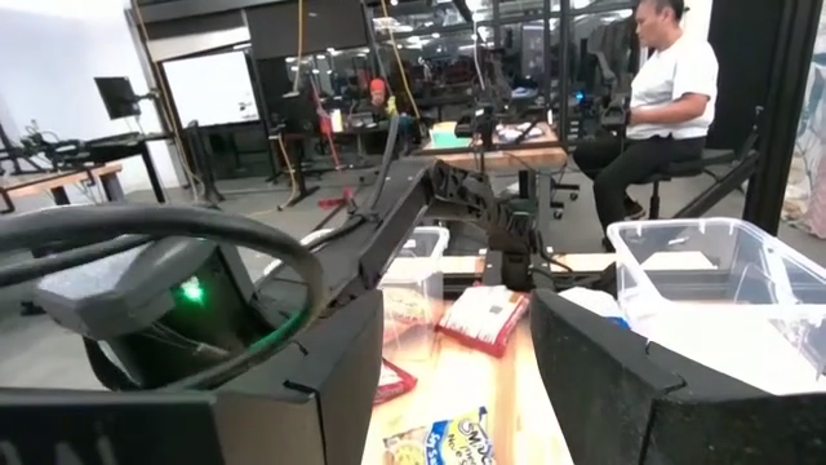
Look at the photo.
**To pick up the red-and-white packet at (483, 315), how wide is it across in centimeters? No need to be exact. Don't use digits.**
Ten centimetres.

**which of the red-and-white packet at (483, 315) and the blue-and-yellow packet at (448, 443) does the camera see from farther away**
The red-and-white packet.

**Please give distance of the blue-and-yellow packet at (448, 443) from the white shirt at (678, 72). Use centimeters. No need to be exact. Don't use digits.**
One hundred ninety-six centimetres.

